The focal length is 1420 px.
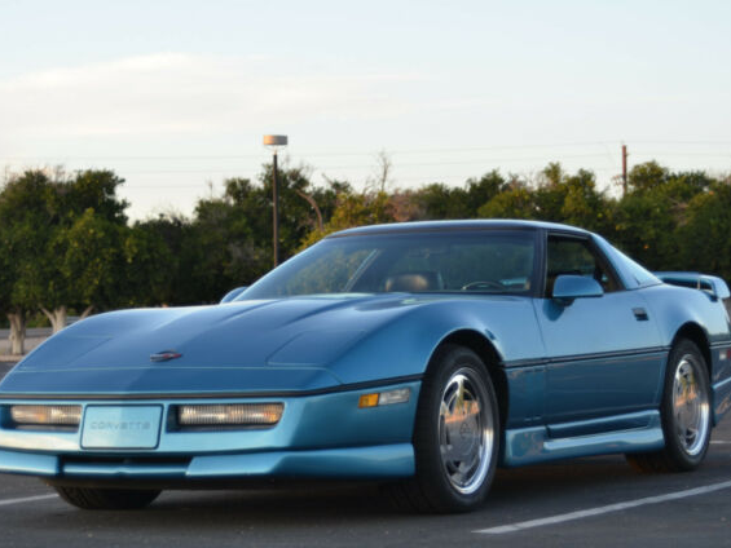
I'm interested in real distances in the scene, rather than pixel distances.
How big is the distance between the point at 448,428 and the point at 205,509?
1433 mm

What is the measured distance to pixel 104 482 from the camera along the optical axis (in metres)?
6.45

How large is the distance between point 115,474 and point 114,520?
784 millimetres

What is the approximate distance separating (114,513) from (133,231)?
149 feet

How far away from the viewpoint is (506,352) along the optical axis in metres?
7.25

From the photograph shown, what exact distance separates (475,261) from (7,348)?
165 ft

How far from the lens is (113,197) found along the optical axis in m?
56.6

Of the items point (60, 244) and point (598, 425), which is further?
point (60, 244)

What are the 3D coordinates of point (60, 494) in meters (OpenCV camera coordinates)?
(-1.58, 1.14, 7.37)

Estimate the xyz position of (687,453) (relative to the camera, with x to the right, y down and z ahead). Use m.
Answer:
(2.00, 1.11, 8.85)

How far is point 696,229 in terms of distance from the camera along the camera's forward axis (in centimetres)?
5952

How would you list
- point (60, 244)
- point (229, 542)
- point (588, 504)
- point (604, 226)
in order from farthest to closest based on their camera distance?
point (604, 226) > point (60, 244) > point (588, 504) > point (229, 542)

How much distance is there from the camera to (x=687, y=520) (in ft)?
21.5

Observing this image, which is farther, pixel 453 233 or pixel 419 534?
pixel 453 233

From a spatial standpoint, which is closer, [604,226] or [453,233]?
[453,233]

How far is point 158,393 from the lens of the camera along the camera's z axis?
20.6 feet

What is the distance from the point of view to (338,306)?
7.01 metres

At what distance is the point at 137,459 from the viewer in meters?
6.35

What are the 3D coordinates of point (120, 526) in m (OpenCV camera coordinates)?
(-1.17, 1.21, 6.79)

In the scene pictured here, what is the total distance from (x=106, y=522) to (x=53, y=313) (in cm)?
4783

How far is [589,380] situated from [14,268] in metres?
45.3

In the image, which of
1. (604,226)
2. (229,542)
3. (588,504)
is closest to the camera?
(229,542)

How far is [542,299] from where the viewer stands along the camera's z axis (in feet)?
25.6
